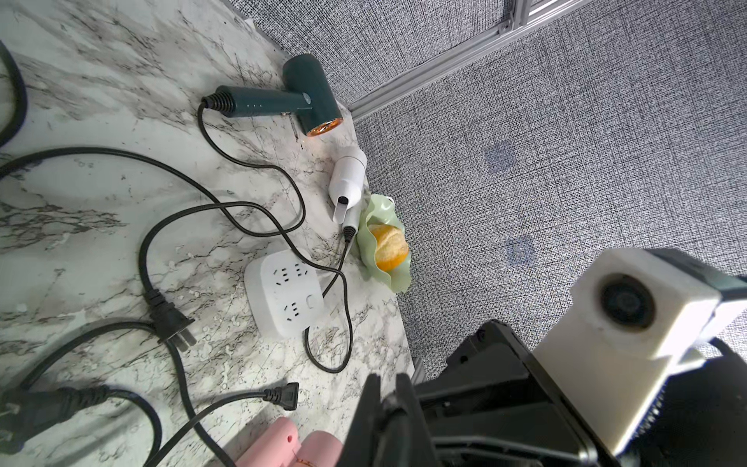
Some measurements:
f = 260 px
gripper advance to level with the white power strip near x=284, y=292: 19 cm.
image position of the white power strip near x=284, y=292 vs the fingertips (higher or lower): Higher.
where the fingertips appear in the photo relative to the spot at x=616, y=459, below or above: Above.
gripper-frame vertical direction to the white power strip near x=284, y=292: Down.
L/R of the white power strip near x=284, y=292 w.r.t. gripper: Left.
